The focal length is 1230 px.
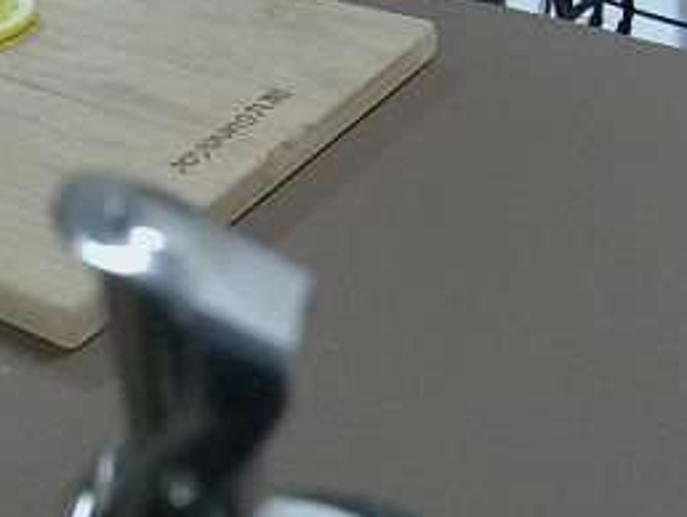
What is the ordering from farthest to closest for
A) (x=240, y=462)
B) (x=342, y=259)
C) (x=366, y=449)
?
(x=342, y=259) → (x=366, y=449) → (x=240, y=462)

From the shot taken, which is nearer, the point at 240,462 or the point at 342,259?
the point at 240,462

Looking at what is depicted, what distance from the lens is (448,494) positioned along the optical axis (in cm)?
33.9

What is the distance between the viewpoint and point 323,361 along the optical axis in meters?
0.387

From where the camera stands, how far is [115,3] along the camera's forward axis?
57.5cm

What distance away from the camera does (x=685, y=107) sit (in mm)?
511

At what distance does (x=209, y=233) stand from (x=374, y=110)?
446 mm

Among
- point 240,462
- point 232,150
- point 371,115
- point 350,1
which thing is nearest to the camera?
point 240,462

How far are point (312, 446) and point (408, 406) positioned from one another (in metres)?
0.033

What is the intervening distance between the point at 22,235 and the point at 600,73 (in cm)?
25.7

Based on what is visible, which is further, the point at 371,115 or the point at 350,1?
the point at 350,1

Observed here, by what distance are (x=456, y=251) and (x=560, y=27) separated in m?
0.182

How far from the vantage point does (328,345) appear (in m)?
0.393

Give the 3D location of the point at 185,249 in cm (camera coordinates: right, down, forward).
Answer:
(-1.0, -0.1, 7.4)

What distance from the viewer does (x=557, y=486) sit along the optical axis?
1.118 ft

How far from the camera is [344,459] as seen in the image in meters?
0.351

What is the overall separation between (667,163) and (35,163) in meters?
0.237

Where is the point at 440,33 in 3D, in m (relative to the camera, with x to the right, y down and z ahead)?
(0.044, -0.102, 0.573)

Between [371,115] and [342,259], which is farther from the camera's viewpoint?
[371,115]

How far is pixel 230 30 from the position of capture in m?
0.547

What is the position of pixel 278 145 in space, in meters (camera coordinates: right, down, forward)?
(-0.025, -0.042, 0.466)

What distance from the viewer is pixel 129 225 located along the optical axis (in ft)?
0.245

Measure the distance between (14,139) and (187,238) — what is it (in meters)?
0.419
